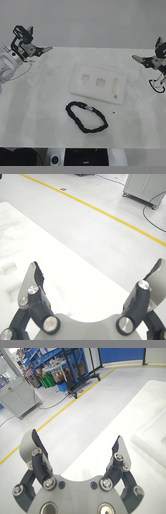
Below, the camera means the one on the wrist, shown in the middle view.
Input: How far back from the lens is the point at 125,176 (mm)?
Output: 3853mm
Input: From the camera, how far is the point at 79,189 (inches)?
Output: 95.3in
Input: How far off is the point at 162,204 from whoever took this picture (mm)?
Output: 2569mm
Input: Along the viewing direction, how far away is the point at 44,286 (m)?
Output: 0.321m
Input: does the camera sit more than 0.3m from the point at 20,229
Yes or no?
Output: yes
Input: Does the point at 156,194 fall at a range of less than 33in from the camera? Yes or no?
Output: no
